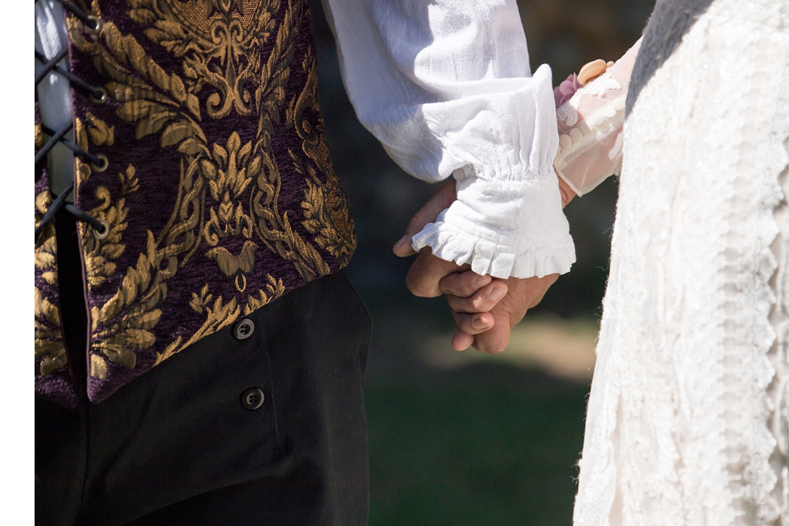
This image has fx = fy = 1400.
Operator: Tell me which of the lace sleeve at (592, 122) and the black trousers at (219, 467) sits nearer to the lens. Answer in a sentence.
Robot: Of the two, the lace sleeve at (592, 122) and the black trousers at (219, 467), the one nearest the camera is the black trousers.
